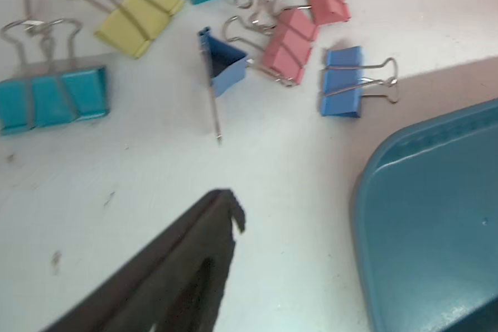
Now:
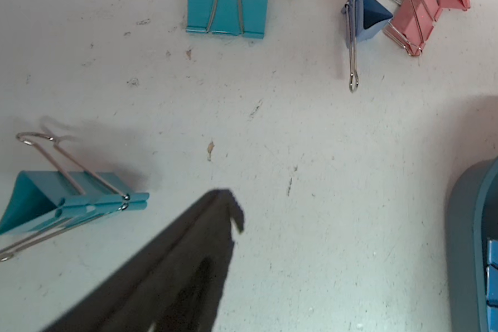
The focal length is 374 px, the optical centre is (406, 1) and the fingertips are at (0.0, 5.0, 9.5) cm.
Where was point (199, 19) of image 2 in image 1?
[16, 117]
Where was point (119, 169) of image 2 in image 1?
out of view
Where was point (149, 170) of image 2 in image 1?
out of view
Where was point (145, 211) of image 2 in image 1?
out of view
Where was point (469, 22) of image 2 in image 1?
[353, 31]
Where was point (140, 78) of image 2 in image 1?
out of view
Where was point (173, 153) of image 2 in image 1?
[5, 281]
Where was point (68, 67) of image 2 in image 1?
out of view
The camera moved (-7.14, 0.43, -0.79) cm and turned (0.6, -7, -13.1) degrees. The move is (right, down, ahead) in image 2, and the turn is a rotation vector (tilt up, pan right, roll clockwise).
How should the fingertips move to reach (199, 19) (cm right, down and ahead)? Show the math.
In image 1: (16, 117)
Lens distortion: small
Without the rotation = (16, 117) rotated by (-0.6, 7, 13.1) degrees = (86, 31)
Parallax in x = 86 − 199 = -113 px
Pixels from centre = 86 − 406 = -320 px
Depth = (focal length × move right − pixels from centre × move ahead) / parallax = (374 × (-7.14) − (-320) × (-0.79)) / (-113) = (-2670.36 − 252.8) / (-113) = -2923.16 / (-113) = 25.9 cm
Right of the camera = (x − centre x) × depth / focal length = (199 − 406) × 25.9 / 374 = -14.3 cm
Down from the camera = (y − centre y) × depth / focal length = (19 − 1) × 25.9 / 374 = 1.2 cm
Offset = (right, down, depth) − fingertips = (-14.3, 1.2, 25.9) − (0.0, 5.0, 9.5) = (-14.3, -3.8, 16.4) cm
Would the fingertips close on that exact spot? no
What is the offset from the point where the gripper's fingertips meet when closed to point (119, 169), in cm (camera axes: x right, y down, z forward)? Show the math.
In image 1: out of view, so can't triangulate
Depth ≈ 22.5 cm
Right of the camera ≈ -17.3 cm
Down from the camera ≈ 9.5 cm
Offset = (right, down, depth) − fingertips = (-17.3, 9.5, 22.5) − (0.0, 5.0, 9.5) = (-17.3, 4.5, 13.0) cm
Would the fingertips close on that exact spot? no
